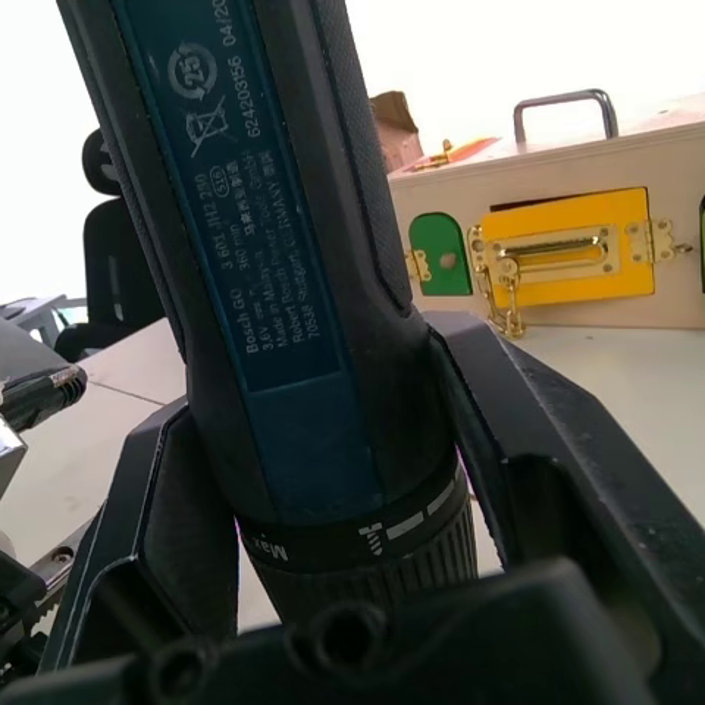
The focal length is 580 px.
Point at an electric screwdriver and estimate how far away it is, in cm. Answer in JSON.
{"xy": [232, 102], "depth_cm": 6.3}
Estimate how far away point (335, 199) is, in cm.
6.5
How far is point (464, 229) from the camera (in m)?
0.432
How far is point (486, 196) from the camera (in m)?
0.412
